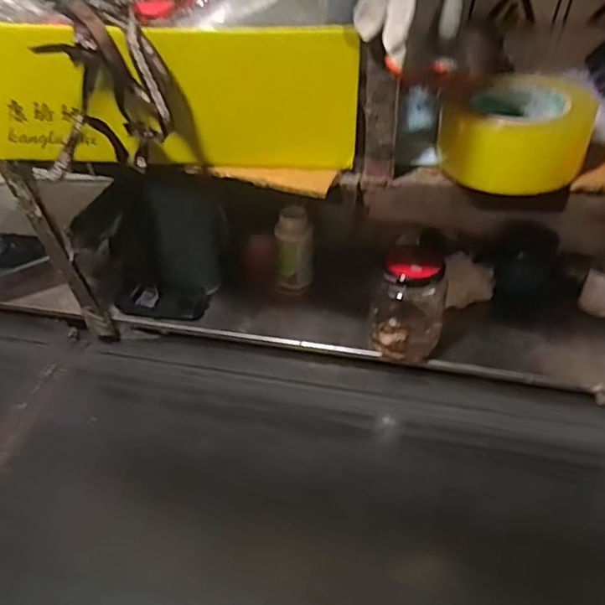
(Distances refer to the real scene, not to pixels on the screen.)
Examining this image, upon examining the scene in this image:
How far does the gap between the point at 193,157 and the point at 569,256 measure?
0.55m

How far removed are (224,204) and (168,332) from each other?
17.5 centimetres

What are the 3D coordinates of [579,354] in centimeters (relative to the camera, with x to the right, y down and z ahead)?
(32.8, 6.2, 72.1)

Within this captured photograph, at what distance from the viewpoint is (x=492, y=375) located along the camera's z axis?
2.307ft

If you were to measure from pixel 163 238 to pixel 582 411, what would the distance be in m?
0.54

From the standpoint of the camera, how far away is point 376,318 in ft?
2.33

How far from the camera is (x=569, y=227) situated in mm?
776

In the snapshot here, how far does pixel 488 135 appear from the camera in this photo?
0.47 metres

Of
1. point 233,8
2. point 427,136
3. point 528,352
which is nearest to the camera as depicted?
point 233,8

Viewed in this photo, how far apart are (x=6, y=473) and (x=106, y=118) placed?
0.38 m

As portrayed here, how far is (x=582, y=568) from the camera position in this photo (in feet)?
1.80

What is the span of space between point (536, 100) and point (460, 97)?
3.09 inches

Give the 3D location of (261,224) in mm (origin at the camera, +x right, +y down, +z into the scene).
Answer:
(-54, -100, 785)

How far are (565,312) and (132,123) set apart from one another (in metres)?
0.57

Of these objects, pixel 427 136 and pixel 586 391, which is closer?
pixel 427 136

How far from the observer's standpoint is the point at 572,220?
77.0cm

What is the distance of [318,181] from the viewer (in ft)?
1.69

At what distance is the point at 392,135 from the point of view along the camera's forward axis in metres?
0.49

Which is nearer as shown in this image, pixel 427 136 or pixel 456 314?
pixel 427 136

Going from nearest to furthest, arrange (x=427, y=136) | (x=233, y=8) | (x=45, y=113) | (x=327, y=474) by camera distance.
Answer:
1. (x=233, y=8)
2. (x=45, y=113)
3. (x=427, y=136)
4. (x=327, y=474)

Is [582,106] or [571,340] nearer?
[582,106]

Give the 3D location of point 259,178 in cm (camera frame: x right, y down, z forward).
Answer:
(-3.7, -10.6, 52.1)

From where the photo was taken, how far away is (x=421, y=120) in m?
0.57
